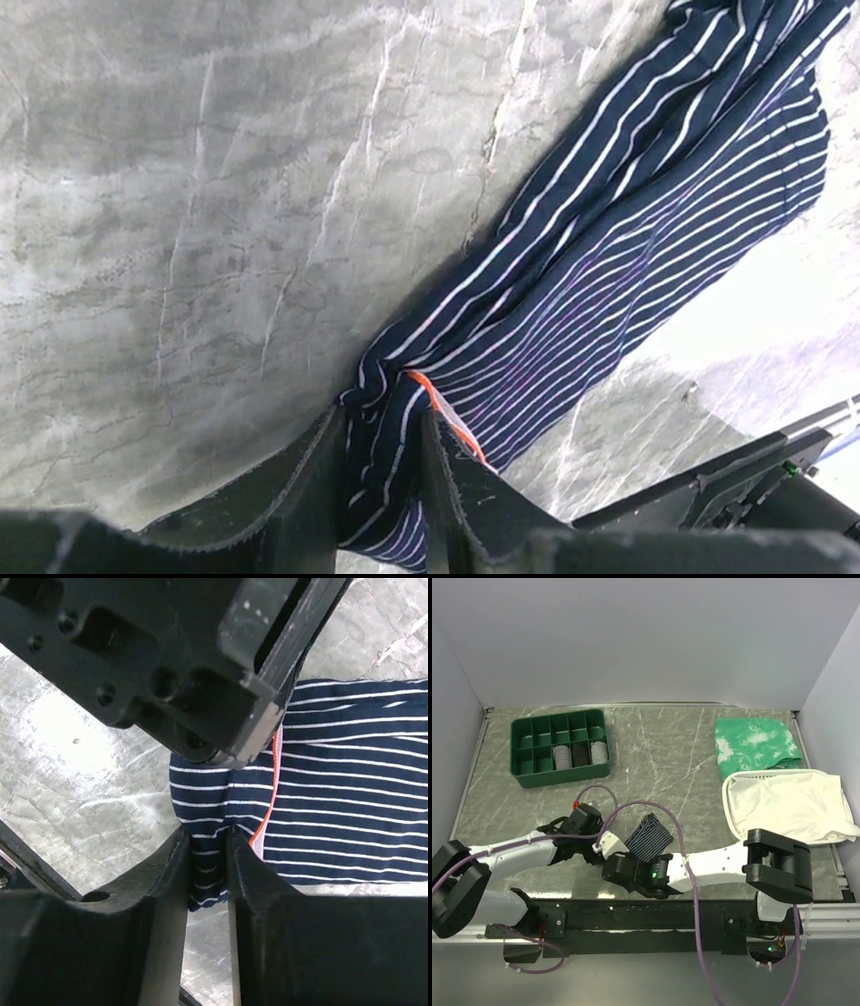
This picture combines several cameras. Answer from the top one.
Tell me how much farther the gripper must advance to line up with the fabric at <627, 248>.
4.8 centimetres

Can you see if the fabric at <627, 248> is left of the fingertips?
No

